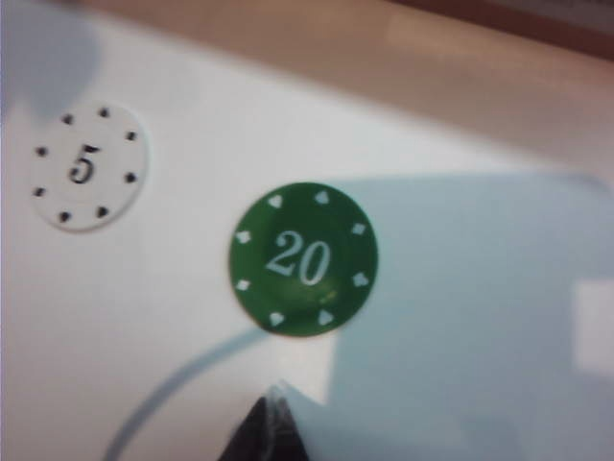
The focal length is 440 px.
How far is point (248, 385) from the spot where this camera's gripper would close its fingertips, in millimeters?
16

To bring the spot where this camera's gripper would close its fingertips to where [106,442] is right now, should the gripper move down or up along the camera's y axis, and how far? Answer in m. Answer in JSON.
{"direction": "down", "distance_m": 0.019}

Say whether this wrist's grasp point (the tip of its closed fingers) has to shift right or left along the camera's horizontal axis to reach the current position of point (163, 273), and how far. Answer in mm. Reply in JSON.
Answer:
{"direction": "left", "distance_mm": 32}

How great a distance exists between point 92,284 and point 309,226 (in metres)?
0.06

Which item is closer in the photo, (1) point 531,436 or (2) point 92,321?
(1) point 531,436

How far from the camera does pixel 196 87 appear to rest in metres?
0.13

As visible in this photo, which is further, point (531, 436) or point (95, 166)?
point (95, 166)

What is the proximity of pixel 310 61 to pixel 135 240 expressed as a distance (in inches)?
2.72

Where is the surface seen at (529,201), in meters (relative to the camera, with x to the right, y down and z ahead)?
(0.050, -0.006, 0.102)

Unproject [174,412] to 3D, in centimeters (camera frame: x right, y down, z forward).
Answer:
(-3.6, 4.7, 11.3)

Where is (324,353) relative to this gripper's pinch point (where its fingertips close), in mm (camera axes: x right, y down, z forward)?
(12, -7, 11)

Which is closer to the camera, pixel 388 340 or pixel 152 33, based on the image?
pixel 388 340

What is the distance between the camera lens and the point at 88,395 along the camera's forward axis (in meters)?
0.12

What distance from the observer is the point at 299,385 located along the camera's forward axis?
10.7 centimetres

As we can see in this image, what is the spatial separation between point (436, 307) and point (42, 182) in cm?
11.9

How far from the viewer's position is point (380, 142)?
0.366ft

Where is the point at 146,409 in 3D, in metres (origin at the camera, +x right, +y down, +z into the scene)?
(-0.043, 0.047, 0.114)

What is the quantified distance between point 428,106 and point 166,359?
94 millimetres

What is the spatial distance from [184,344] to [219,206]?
0.123 ft

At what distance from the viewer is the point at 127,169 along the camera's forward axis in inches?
4.95

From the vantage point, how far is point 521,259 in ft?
0.33

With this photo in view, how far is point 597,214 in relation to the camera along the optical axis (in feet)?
0.32

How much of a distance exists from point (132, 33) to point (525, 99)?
0.11m

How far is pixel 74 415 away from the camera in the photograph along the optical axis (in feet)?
0.39

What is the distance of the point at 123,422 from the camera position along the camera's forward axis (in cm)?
11.5
